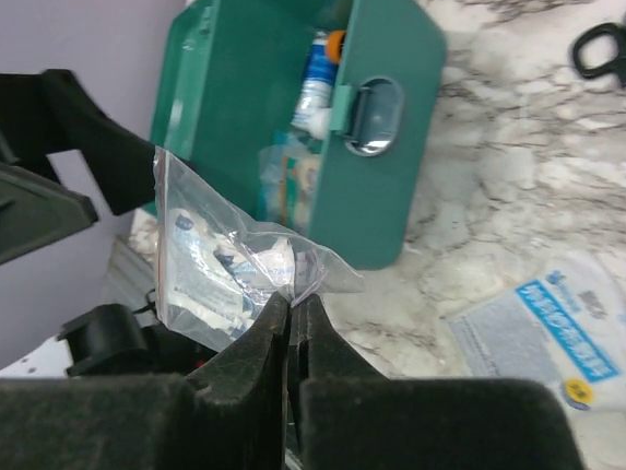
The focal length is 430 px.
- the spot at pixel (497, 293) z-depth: 12 inches
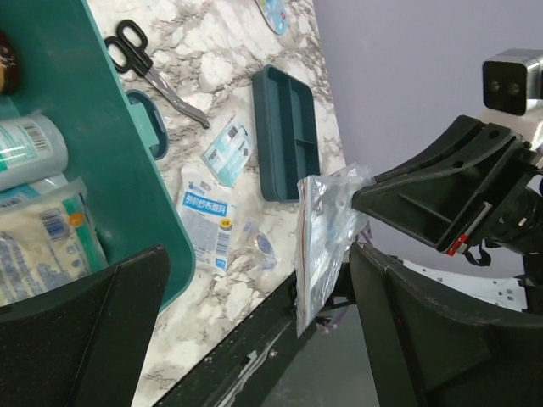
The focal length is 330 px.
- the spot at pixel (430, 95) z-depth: 27 inches
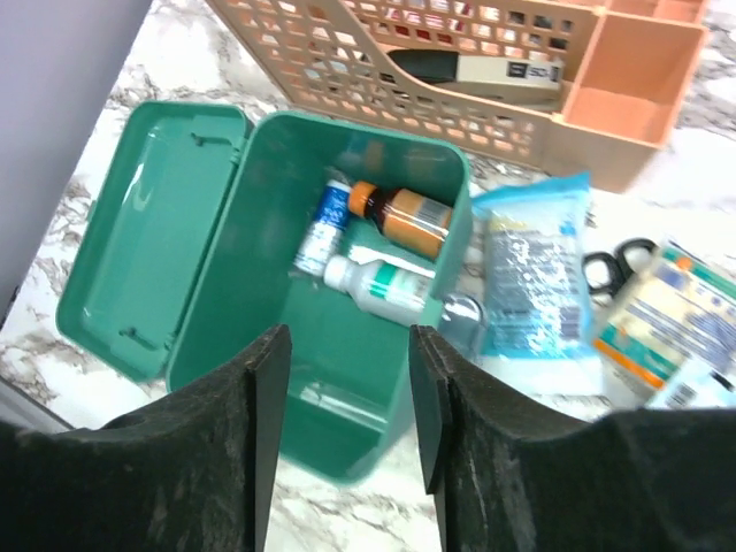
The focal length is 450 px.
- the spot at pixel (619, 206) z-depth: 14 inches
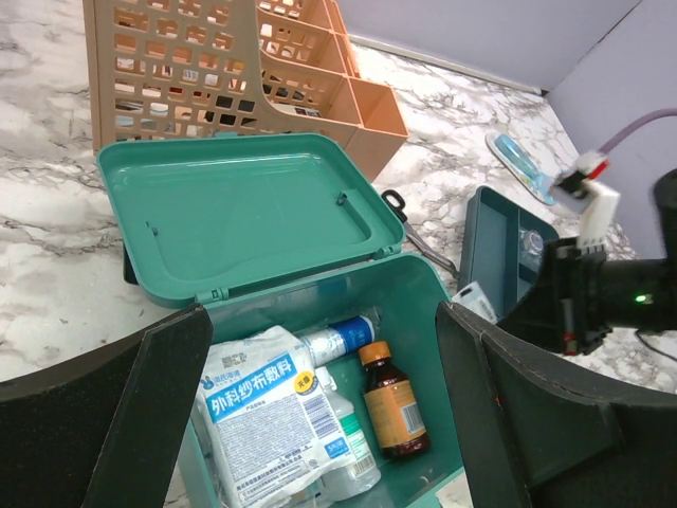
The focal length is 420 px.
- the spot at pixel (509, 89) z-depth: 34 inches
